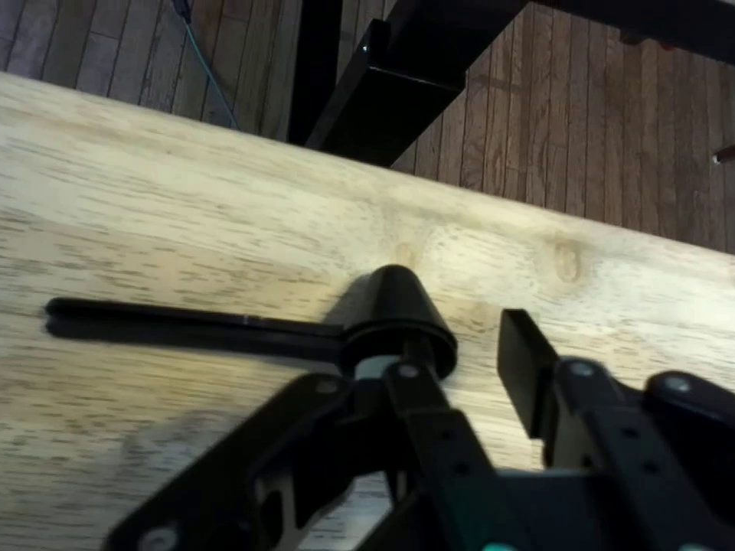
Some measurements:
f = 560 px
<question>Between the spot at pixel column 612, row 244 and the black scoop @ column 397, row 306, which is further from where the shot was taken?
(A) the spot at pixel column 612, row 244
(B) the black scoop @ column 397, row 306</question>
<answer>(A)</answer>
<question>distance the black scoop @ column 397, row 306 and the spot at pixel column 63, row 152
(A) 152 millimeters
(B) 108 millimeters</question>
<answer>(B)</answer>
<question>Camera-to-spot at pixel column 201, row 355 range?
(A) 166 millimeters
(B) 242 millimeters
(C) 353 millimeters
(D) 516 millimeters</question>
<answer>(A)</answer>
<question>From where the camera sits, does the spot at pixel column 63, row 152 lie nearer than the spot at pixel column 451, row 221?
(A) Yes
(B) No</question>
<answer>(A)</answer>
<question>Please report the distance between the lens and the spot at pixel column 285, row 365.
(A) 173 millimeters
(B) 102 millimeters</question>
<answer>(A)</answer>
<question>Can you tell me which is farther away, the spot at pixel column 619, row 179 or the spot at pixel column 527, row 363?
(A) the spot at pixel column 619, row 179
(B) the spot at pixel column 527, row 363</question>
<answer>(A)</answer>
